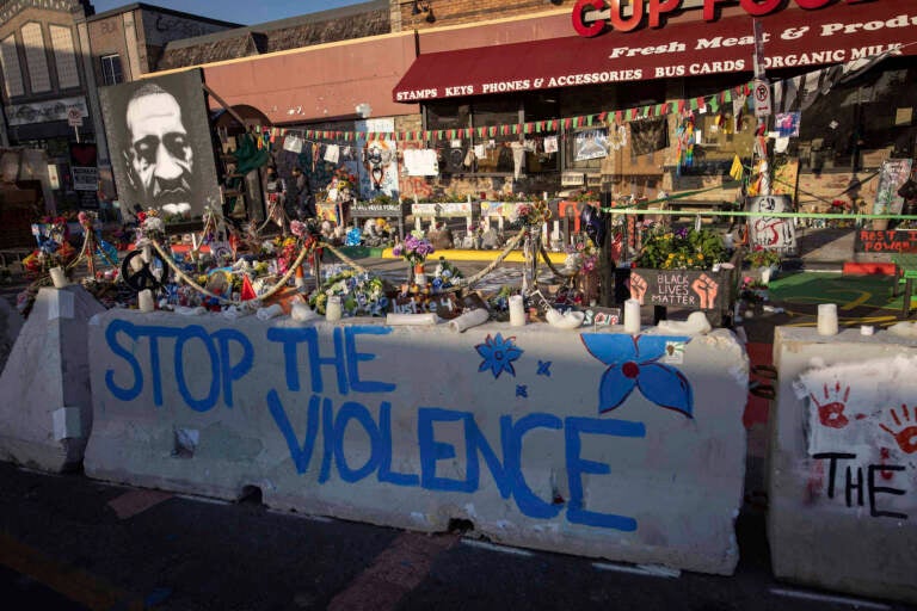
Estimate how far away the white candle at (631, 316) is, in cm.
364.6
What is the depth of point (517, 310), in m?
4.05
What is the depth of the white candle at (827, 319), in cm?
343.6
